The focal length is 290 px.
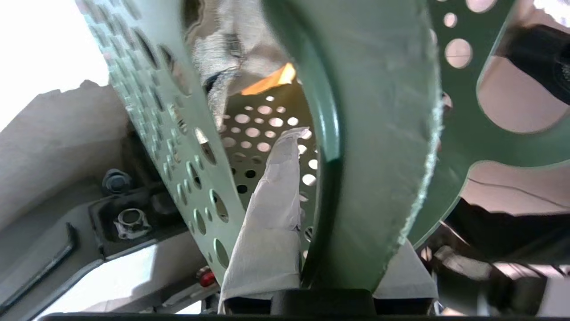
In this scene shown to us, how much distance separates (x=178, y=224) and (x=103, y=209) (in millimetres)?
79

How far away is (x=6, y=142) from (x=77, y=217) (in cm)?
21.1

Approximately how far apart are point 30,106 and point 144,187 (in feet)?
0.70

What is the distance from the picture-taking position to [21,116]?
0.38m

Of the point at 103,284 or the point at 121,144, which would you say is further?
the point at 121,144

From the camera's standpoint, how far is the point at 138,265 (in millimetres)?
288

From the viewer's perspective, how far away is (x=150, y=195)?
317 millimetres

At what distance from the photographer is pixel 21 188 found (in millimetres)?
411

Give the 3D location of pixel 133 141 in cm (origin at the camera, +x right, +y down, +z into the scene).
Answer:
(-21.6, -3.0, 41.0)

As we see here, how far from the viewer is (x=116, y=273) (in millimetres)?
274

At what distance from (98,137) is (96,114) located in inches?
1.37

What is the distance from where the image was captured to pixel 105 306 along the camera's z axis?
11.98 inches

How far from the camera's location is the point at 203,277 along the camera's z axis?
15.20 inches

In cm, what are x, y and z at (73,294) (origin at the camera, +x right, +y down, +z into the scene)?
(-19.0, 11.8, 25.6)

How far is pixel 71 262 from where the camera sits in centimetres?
25.3

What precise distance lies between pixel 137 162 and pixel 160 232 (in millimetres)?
125

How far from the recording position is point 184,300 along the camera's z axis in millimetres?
402

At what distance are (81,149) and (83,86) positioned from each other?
0.313ft

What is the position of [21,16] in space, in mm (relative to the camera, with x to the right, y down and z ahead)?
(-303, -168, 330)
